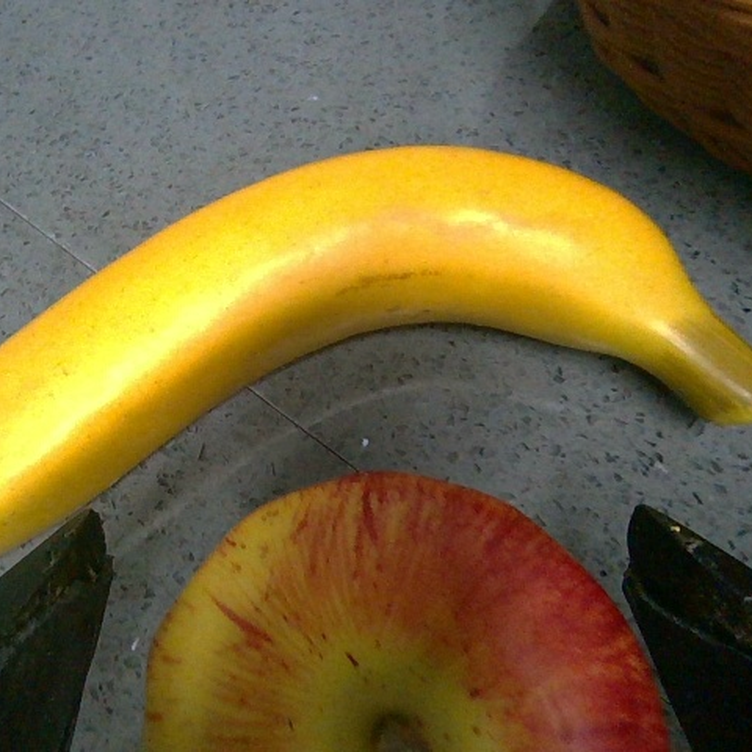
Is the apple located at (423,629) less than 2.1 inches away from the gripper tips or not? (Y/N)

Y.

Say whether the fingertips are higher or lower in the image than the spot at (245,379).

Lower.

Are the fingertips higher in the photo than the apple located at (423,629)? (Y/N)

Y.

